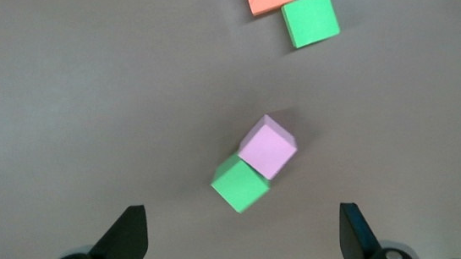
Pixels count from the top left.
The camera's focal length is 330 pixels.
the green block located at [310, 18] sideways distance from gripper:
right 74 millimeters
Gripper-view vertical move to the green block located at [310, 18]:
up
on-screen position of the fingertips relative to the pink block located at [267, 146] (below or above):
below
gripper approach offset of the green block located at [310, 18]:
282 millimeters
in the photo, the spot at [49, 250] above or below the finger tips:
below
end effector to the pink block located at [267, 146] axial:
296 millimeters
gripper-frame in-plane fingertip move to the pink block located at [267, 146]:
right 17 millimeters / down 54 millimeters
